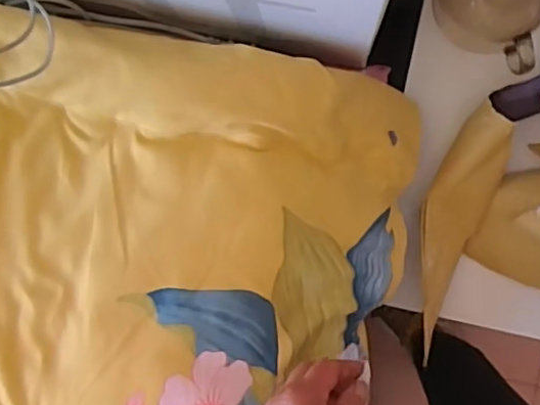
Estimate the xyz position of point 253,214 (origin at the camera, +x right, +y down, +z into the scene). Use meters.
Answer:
(-0.014, 0.009, 0.473)

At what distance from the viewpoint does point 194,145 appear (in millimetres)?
471

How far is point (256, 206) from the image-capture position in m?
0.47

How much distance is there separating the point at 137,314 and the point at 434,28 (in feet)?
1.29

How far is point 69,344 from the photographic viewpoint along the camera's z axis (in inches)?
18.53

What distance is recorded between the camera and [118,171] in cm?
47.2

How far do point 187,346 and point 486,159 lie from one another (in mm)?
313

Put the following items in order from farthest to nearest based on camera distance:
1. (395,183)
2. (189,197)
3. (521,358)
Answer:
(521,358) > (395,183) > (189,197)

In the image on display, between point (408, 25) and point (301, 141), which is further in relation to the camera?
point (408, 25)

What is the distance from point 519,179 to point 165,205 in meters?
0.34

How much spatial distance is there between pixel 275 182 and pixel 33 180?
0.643 ft

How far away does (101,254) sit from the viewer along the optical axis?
0.47m

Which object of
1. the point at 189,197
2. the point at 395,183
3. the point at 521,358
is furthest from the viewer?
the point at 521,358

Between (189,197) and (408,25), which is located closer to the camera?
(189,197)

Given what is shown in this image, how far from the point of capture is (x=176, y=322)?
0.47 metres

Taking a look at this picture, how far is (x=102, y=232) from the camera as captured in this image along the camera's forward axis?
469mm

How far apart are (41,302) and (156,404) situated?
0.403ft

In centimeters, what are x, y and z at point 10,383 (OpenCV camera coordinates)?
(-20.8, 14.4, 47.5)

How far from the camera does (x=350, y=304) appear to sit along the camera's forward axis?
0.52 metres

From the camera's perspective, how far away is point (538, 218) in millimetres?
548

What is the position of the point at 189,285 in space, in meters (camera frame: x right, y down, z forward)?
(-0.064, 0.065, 0.469)

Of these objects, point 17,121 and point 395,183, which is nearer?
point 17,121

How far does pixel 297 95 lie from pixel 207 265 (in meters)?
0.15
